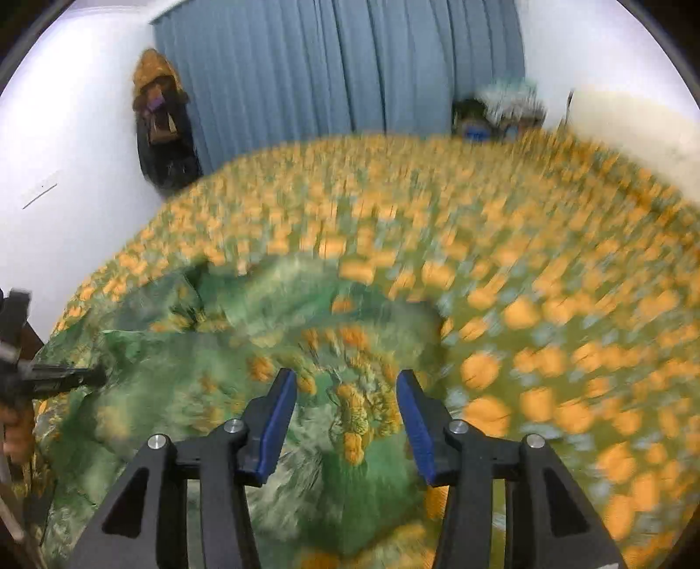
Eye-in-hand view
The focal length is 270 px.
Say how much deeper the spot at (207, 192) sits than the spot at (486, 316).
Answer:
Approximately 57.4 centimeters.
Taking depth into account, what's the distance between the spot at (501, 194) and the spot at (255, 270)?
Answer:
Somewhere around 61.8 centimeters.
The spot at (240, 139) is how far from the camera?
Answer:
Looks like 191.1 centimeters.
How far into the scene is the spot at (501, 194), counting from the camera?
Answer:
Maybe 57.3 centimeters.
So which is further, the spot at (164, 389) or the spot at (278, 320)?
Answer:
I think the spot at (278, 320).
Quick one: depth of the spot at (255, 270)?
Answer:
The spot at (255, 270) sits about 34.8 centimeters away.
